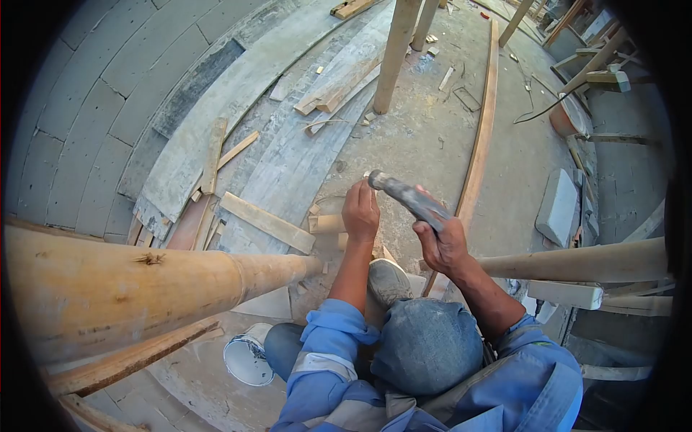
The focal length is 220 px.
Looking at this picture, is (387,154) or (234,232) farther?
(387,154)

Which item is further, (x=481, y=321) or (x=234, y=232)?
(x=234, y=232)

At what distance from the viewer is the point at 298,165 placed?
0.758 metres

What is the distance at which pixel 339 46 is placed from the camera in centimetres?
83.0

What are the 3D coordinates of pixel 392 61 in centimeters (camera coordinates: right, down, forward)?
(13.4, -46.4, 51.5)

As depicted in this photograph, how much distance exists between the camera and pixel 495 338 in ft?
1.038

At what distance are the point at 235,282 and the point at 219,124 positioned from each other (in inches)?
29.49

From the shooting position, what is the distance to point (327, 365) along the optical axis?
0.296m

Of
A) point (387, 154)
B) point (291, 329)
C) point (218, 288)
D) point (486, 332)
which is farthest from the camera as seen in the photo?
point (387, 154)

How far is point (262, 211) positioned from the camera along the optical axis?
2.342 ft

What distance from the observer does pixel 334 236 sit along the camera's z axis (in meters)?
0.744

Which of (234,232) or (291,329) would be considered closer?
(291,329)

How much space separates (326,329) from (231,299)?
0.215 metres

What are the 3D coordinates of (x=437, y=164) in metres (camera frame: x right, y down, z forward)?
(0.362, -0.223, 0.808)

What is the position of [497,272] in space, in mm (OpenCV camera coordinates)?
(419, 144, 496)

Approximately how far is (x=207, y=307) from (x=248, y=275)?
79mm

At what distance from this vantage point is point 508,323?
0.286 meters

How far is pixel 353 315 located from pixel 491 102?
1.131 m

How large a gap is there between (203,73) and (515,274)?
1.345 m

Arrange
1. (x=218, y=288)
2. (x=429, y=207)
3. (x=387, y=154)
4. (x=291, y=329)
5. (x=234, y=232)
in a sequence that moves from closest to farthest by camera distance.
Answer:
(x=218, y=288) → (x=429, y=207) → (x=291, y=329) → (x=234, y=232) → (x=387, y=154)

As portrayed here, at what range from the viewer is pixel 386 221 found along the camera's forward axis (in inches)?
30.58

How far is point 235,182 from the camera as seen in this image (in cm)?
73.1

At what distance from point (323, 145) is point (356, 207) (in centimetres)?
42.5
